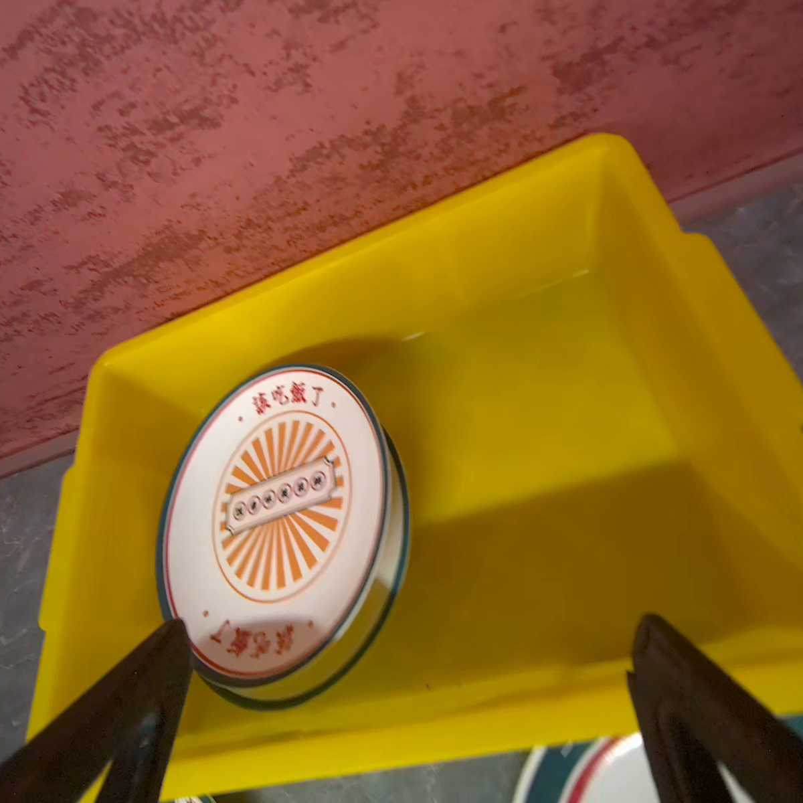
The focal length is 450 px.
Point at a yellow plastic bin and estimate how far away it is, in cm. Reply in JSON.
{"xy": [553, 344], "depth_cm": 30.6}
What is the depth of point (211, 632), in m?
0.265
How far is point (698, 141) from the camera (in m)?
0.299
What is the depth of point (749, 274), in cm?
28.3
